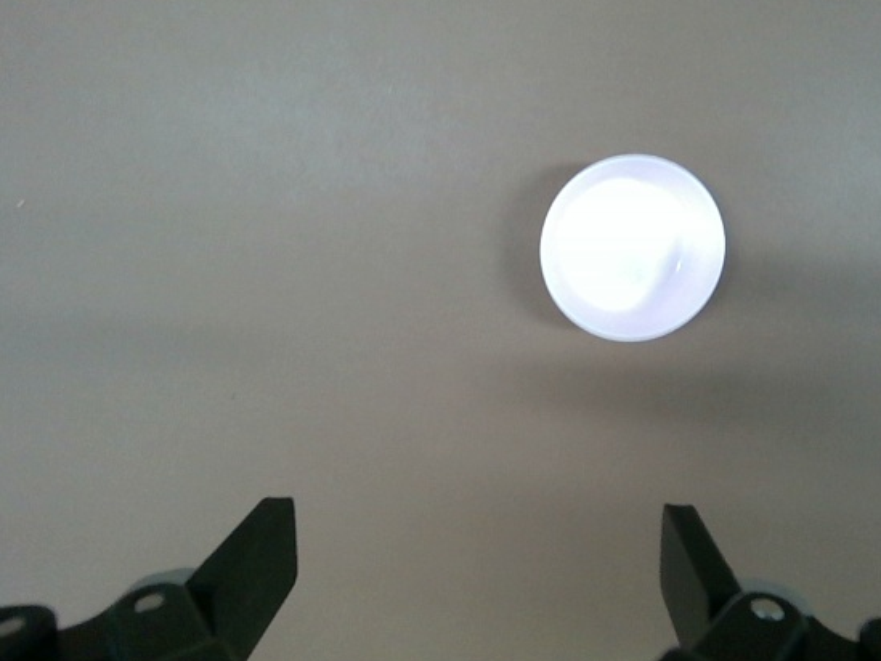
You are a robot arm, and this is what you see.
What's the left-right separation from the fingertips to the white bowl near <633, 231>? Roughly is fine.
My estimate is 4 in right.
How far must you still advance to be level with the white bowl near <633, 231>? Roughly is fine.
I'd say 11 in.
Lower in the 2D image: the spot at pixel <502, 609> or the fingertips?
In the 2D image, the spot at pixel <502, 609> appears lower than the fingertips.
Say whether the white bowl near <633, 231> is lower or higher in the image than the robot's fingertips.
The white bowl near <633, 231> is higher in the image.
